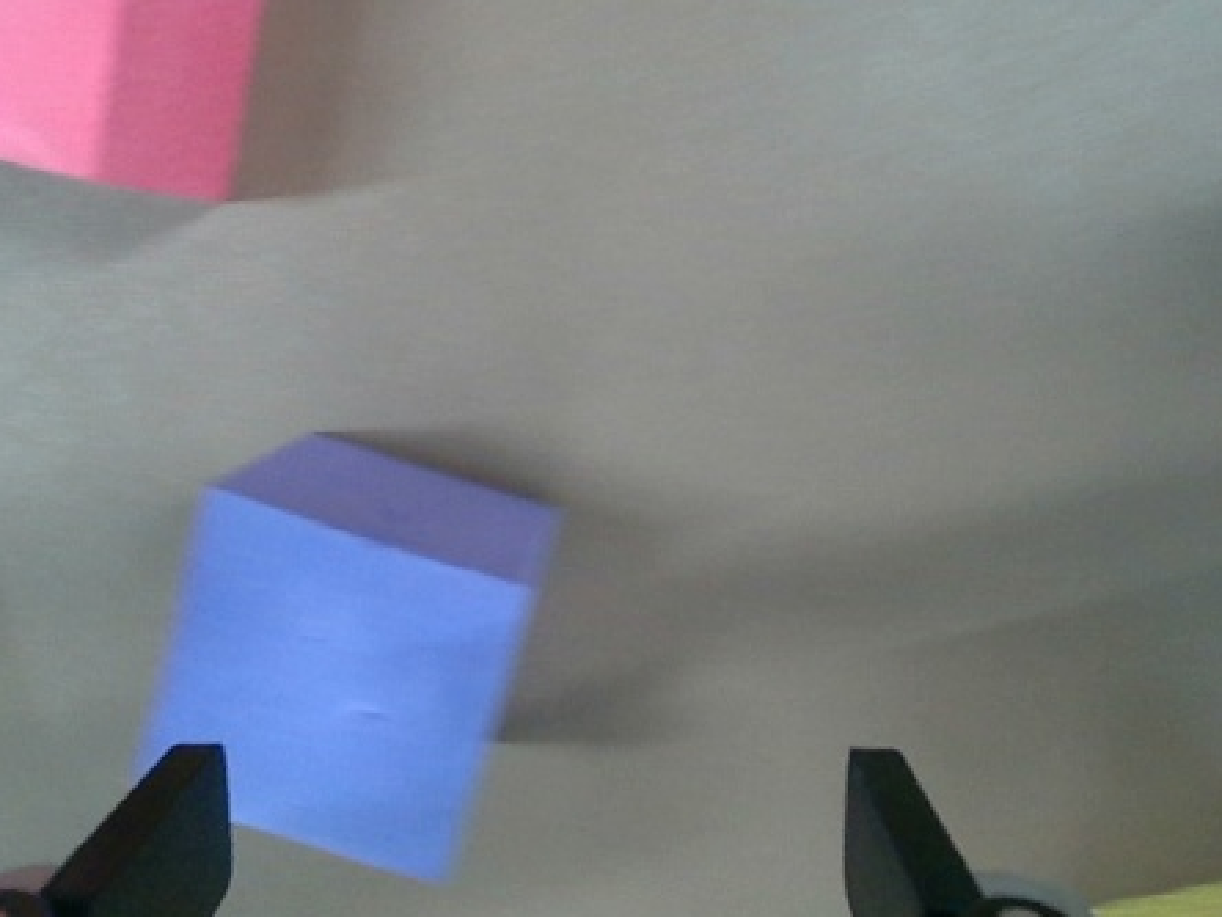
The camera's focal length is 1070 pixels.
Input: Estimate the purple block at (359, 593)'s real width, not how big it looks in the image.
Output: 6 centimeters
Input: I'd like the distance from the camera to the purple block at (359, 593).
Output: 19 centimeters
